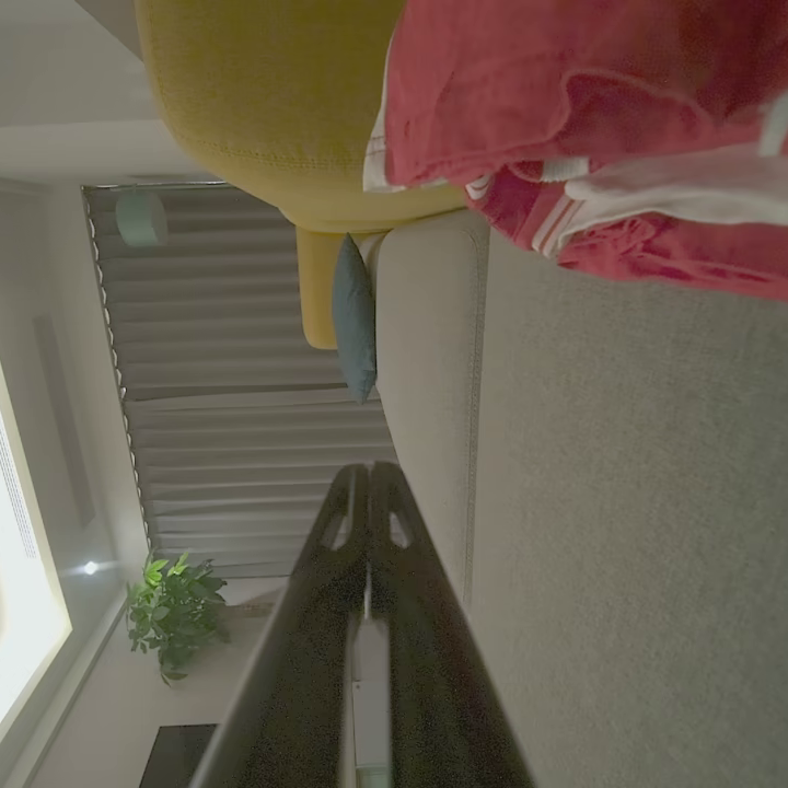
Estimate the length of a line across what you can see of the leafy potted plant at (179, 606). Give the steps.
Physical size ≈ 68.0 cm
Edge pixels: (133, 645), (216, 576)
Apparent size = sqrt((216 - 133)^2 + (645 - 576)^2) = 108 px
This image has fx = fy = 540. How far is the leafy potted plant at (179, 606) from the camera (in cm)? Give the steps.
Depth = focal length * physical size / apparent size = 540 * 68.0 / 108 = 340.0 cm
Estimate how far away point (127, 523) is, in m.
4.259
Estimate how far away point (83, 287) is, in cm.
364.7
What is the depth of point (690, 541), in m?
0.174
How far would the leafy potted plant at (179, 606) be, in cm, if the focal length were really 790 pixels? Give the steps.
Depth = focal length * physical size / apparent size = 790 * 68.0 / 108 = 497.4 cm
